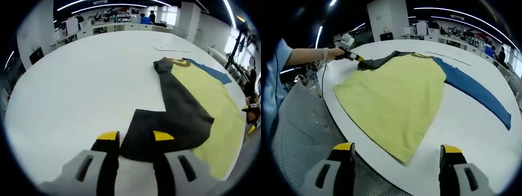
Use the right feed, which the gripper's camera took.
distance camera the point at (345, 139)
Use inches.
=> 6.0 inches
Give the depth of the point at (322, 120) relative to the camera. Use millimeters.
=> 193 millimeters
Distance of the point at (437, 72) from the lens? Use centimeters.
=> 25.4 centimeters
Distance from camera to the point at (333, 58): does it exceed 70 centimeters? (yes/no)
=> No
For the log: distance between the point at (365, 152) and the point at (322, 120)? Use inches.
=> 7.5 inches
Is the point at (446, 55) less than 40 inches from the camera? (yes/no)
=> Yes
